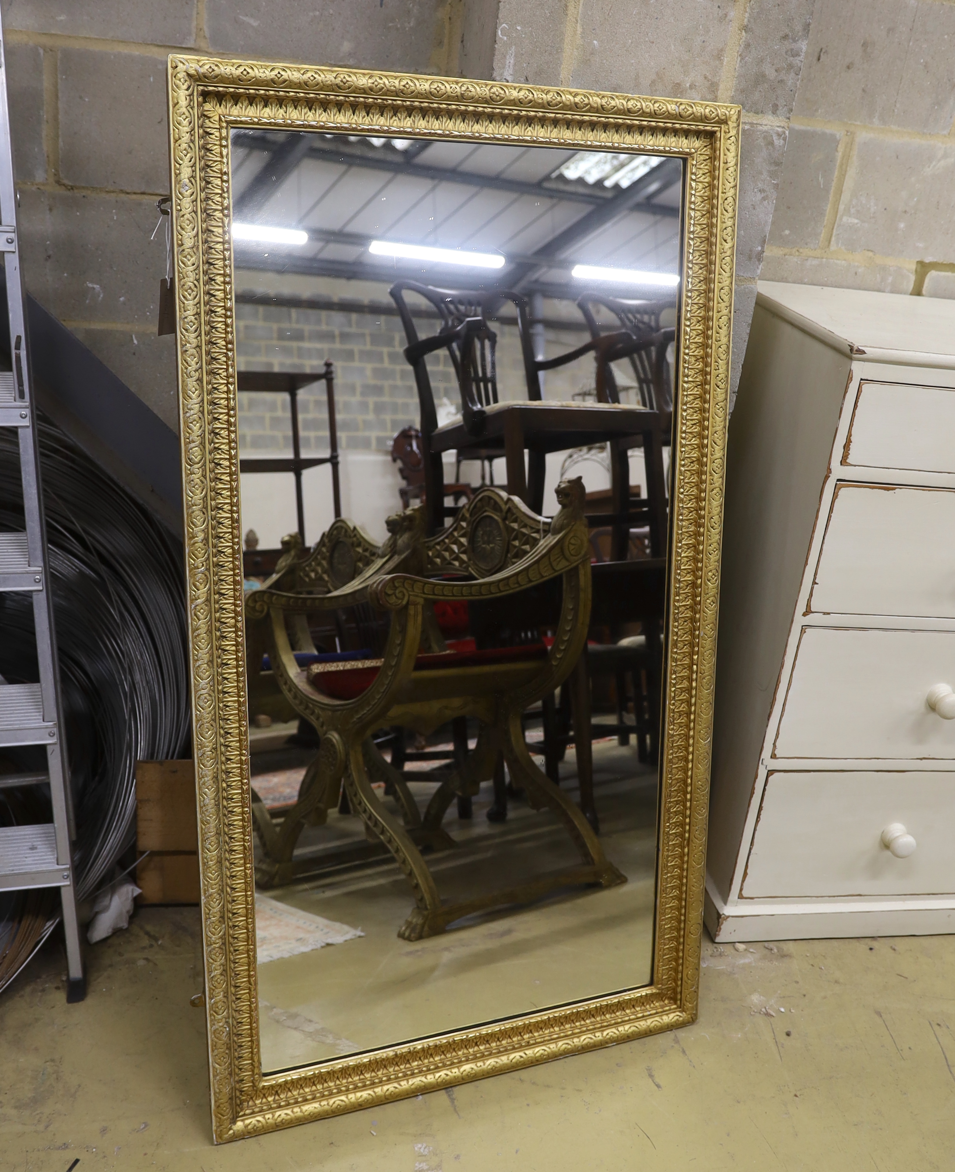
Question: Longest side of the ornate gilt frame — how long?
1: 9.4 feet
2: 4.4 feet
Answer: 2

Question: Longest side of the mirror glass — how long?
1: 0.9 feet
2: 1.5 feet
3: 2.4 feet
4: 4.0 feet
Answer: 4

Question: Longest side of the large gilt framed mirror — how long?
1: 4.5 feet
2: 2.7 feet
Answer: 1

